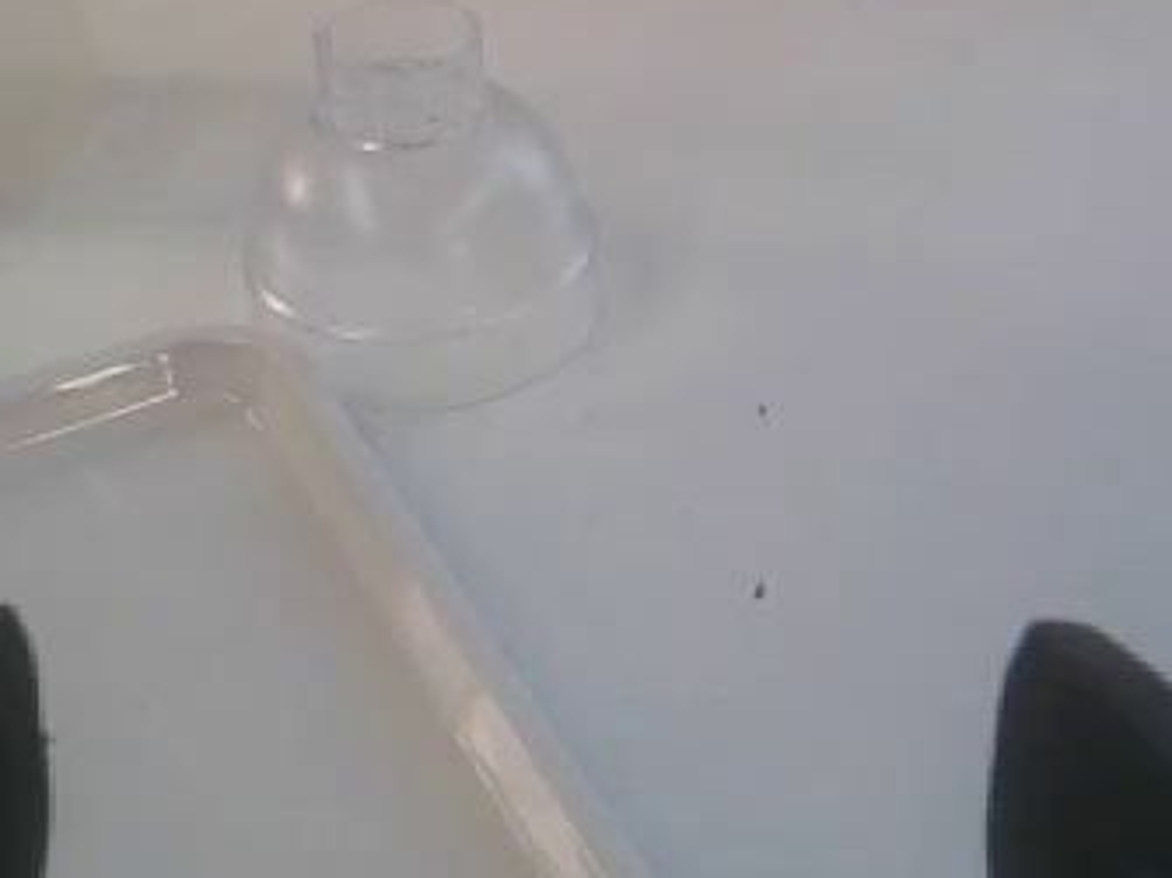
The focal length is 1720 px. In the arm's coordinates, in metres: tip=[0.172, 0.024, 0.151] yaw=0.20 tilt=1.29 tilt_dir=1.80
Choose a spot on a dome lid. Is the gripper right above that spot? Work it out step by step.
Dome lid: at (421, 211)
Going straight down, the gripper lands: below the image
Error right in the image ~ -0.027 m
Error up in the image ~ 0.254 m
Image right, in the arm's axes = (cos(yaw), sin(yaw)) = (cos(0.20), sin(0.20)) = (0.980, 0.199)
Image up, in the arm's axes = (-sin(yaw), cos(yaw)) = (-0.199, 0.980)
Move = error right * image right + error up * image up = -0.027 * (0.980, 0.199) + 0.254 * (-0.199, 0.980) = (-0.077, 0.244) m
Target = tip + move = (0.172, 0.024) + (-0.077, 0.244) = (0.095, 0.268) m
Length of the move = sqrt((-0.077)**2 + 0.244**2) = 0.256 m
Lined up (within 0.02 m)? 0.256 >= 0.02, so no
